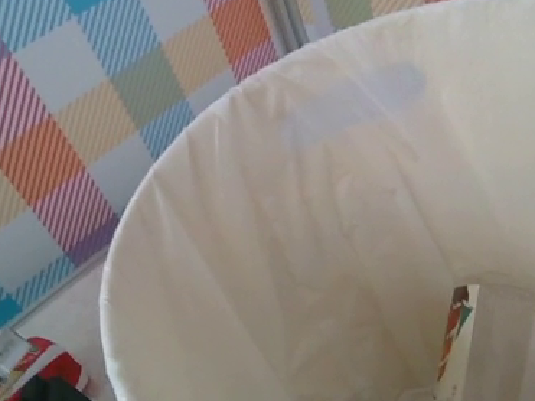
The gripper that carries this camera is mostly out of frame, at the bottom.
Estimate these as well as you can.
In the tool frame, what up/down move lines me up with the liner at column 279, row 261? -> down: 115 millimetres
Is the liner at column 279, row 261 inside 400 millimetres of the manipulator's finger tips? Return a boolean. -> true
